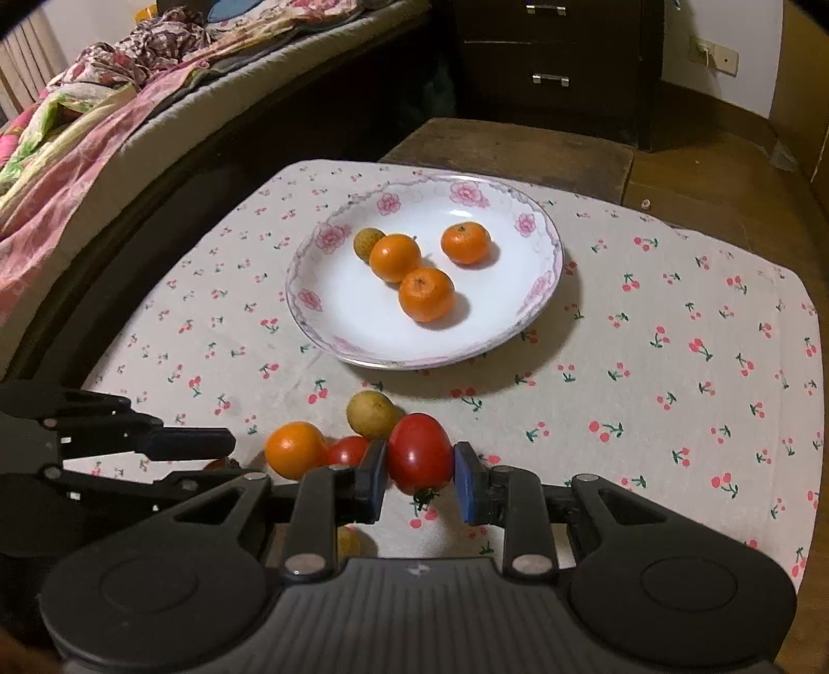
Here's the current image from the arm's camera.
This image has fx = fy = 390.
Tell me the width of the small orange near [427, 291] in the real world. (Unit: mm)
34 mm
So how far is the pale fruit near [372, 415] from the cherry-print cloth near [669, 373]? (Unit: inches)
7.0 in
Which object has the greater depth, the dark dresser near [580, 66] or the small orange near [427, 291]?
The dark dresser
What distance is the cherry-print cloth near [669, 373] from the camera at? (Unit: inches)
7.9 in
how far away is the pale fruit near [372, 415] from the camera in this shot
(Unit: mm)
202 mm
